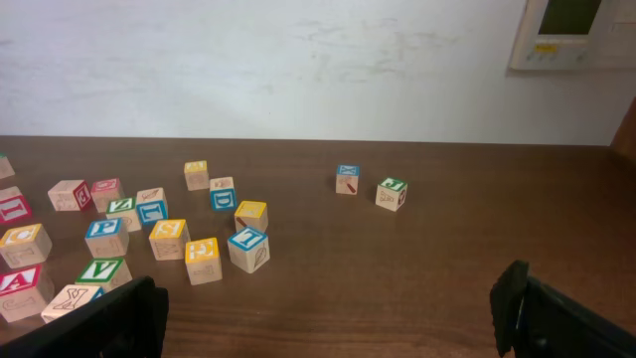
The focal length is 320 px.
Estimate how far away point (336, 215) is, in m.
0.419
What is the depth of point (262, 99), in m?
0.603
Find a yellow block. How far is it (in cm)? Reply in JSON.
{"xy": [202, 249], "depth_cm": 31.6}
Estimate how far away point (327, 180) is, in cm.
49.8
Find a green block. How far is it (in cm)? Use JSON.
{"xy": [100, 269], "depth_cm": 29.2}
